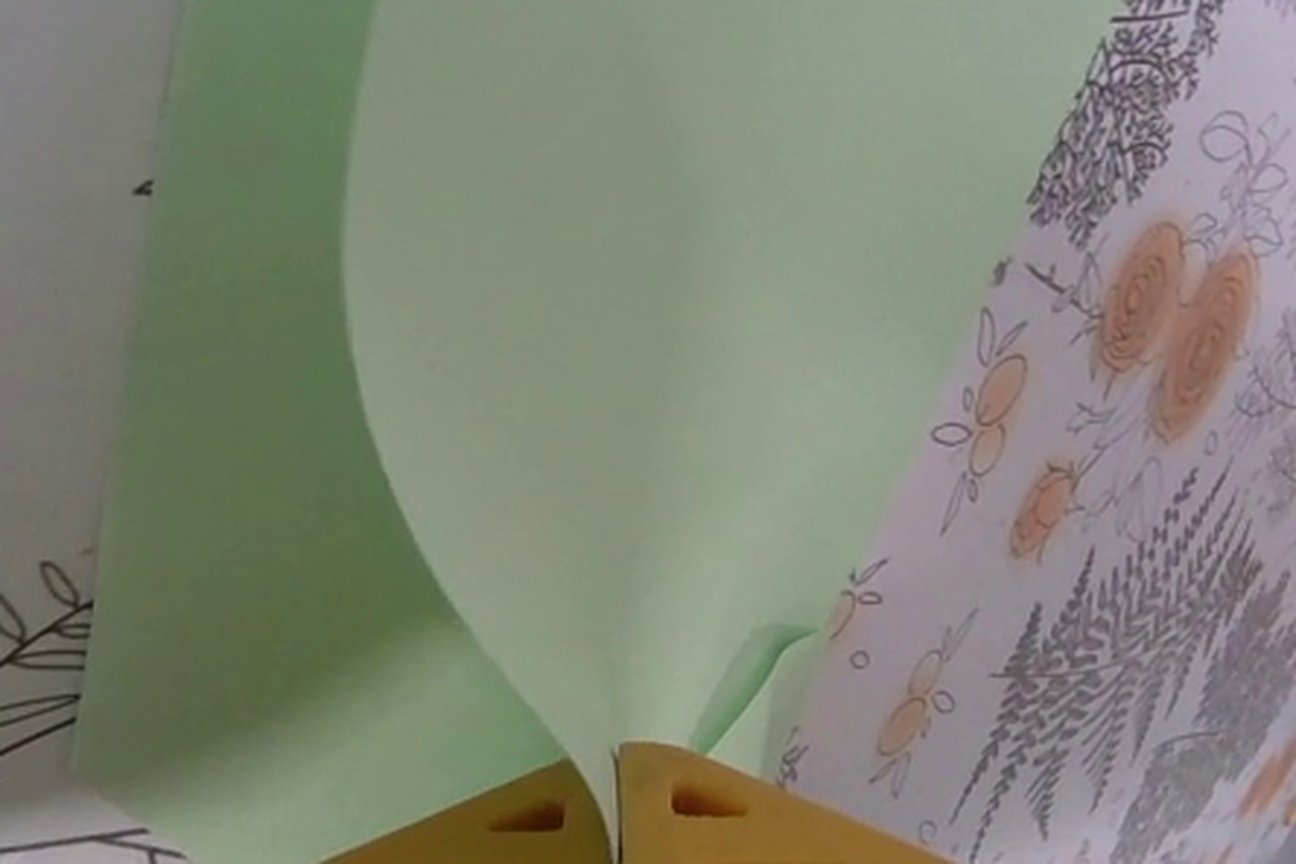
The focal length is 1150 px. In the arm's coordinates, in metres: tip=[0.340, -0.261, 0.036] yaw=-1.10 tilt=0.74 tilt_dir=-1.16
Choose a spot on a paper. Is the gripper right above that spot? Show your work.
Paper: pixel (681, 109)
Where the gripper would land: (446, 664)
Offset right in the image ≈ 0.032 m
Offset up in the image ≈ 0.047 m
Image right, in the arm's axes = (cos(yaw), sin(yaw)) = (cos(-1.10), sin(-1.10)) = (0.454, -0.891)
Image up, in the arm's axes = (-sin(yaw), cos(yaw)) = (0.891, 0.454)
Move = offset right × image right + offset up × image up = 0.032 × (0.454, -0.891) + 0.047 × (0.891, 0.454) = (0.056, -0.007) m
New position = tip + move = (0.340, -0.261) + (0.056, -0.007) = (0.396, -0.268) m
Length of the move = √(0.056² + (-0.007)²) = 0.056 m
Lined up (within 0.02 m)? 0.056 ≥ 0.02, so no
